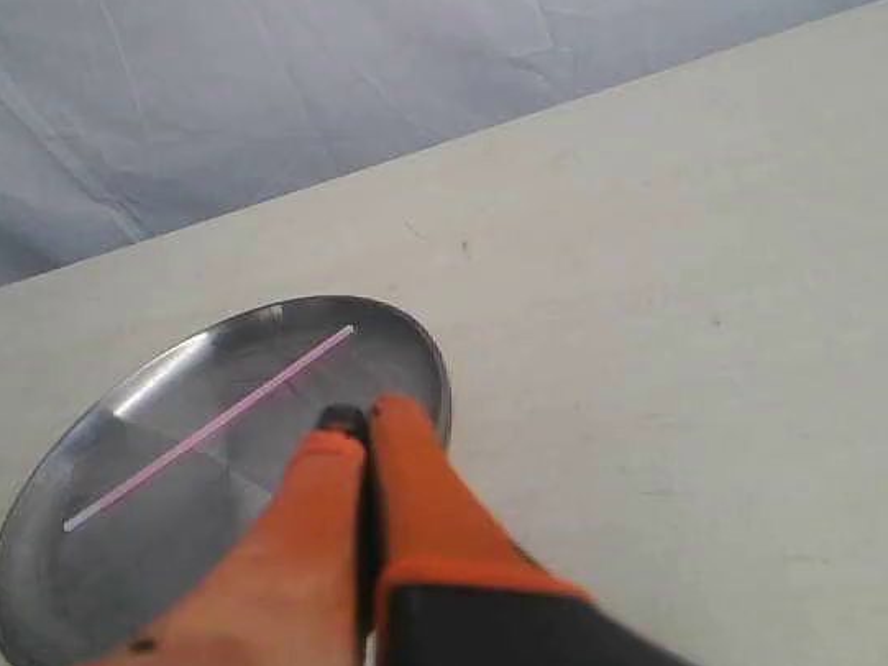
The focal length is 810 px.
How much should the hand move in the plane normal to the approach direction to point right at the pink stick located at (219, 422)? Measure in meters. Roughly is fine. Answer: It's 0.08 m to the left and 0.19 m down.
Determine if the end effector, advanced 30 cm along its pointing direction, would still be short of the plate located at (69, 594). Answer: No
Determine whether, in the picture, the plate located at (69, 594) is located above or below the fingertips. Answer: The plate located at (69, 594) appears below the fingertips in the picture.
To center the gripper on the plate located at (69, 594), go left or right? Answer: It's left for the plate located at (69, 594).
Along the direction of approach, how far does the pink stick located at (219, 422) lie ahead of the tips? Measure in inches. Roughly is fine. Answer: 12 in from the fingertips.
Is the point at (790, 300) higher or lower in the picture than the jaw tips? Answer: In the picture, the point at (790, 300) appears higher than the jaw tips.
